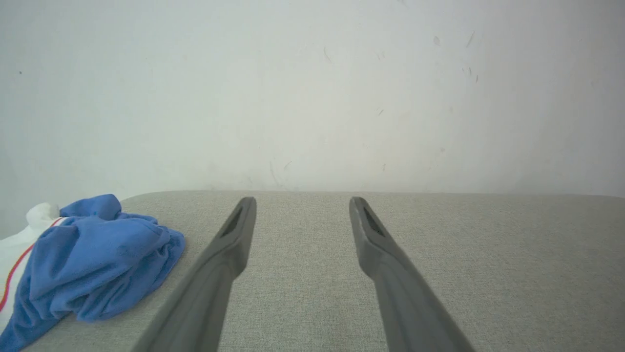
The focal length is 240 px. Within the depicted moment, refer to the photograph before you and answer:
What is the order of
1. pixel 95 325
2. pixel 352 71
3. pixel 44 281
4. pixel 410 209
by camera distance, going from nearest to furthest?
pixel 44 281
pixel 95 325
pixel 410 209
pixel 352 71

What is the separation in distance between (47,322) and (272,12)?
1.665 ft

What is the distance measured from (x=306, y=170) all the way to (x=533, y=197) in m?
0.455

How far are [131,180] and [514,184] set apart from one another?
951 mm

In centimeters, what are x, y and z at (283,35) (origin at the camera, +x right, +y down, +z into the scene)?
(-4.8, -24.9, 43.8)

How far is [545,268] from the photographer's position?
27.3 cm

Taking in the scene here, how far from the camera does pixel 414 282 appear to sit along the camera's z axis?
0.063 metres

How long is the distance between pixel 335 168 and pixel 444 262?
0.323m

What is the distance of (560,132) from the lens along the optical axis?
0.512m

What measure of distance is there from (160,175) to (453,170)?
0.706 meters

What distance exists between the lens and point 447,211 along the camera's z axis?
15.24 inches

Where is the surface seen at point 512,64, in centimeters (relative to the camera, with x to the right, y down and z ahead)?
(39.6, -21.0, 44.9)

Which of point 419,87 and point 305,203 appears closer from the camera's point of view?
point 305,203

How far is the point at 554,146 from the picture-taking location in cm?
52.8

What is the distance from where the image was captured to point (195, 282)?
64mm

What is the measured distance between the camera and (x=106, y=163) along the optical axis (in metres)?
0.567

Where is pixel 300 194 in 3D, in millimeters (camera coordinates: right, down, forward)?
(-17, 42, 443)

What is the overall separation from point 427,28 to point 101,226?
553mm

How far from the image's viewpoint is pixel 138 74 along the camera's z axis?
0.472 metres

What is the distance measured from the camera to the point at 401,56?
450 mm

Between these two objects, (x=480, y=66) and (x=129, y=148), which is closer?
(x=480, y=66)

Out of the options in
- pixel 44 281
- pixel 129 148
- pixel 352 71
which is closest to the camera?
pixel 44 281

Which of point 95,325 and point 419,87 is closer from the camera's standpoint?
point 95,325
